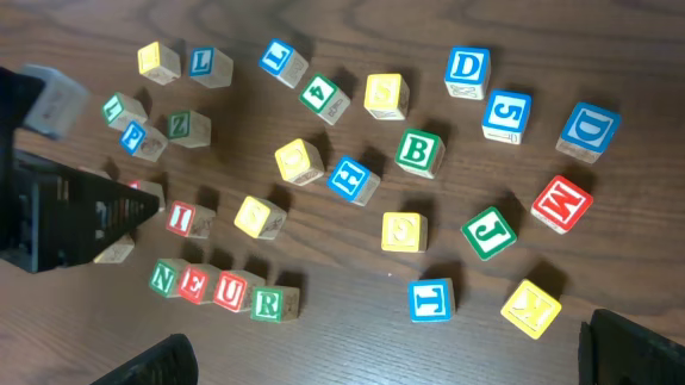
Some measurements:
Cutting away the image from the top down, is the plain yellow cube near (387, 93) gone before the green cube near (419, 156)? Answer: Yes.
Cropping away the upper part of the picture bit by bit, which of the green cube near (419, 156) or the plain yellow cube near (387, 93) is the last to remain? Answer: The green cube.
